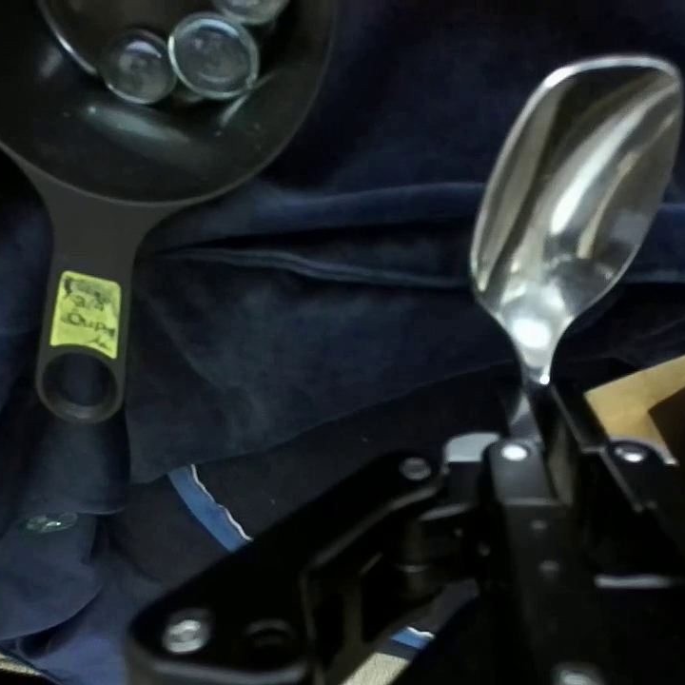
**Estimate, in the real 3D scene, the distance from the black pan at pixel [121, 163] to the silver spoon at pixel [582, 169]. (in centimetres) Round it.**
10 centimetres.

